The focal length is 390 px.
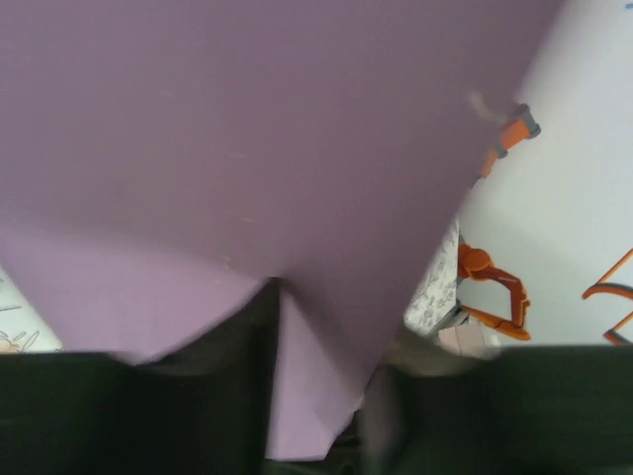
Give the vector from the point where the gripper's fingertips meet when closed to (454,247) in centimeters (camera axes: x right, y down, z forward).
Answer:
(22.9, -0.3, 47.9)

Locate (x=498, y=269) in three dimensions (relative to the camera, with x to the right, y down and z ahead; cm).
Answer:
(32.5, 5.5, 67.3)

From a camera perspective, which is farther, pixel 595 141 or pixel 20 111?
pixel 595 141

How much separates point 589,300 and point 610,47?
1.184 feet

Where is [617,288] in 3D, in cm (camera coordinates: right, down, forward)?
(45.3, 7.4, 56.9)

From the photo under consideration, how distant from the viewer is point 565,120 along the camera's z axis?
0.559 meters

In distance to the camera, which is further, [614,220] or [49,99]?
[614,220]

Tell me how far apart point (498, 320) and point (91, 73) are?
72.2 cm

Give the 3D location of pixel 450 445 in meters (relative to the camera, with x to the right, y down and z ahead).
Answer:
(0.014, 0.022, 0.040)

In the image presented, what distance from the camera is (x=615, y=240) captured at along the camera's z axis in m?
0.557

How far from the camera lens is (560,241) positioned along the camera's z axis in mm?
601

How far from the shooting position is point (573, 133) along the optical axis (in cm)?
55.7

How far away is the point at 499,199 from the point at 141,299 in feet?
1.998

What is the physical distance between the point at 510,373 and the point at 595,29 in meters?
0.668

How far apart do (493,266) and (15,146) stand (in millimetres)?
687

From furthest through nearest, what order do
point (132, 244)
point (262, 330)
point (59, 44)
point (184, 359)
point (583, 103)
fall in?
point (583, 103) → point (132, 244) → point (59, 44) → point (262, 330) → point (184, 359)

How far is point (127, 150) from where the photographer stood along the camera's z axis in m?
0.158

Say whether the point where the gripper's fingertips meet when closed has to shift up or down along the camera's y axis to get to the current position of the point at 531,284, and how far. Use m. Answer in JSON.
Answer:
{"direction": "down", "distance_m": 0.059}

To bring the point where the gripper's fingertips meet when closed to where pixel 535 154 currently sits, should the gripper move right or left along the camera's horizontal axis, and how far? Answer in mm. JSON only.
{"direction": "right", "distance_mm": 343}

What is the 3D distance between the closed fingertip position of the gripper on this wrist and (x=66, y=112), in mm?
119

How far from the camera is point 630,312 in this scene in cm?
56.5

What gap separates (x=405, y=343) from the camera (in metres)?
0.083

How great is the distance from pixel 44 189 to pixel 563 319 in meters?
0.717

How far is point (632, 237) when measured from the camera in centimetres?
54.3

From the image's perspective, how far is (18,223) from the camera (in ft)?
0.557

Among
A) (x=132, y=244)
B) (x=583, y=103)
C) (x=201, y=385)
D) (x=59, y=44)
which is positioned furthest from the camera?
(x=583, y=103)

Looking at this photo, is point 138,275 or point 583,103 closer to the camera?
point 138,275
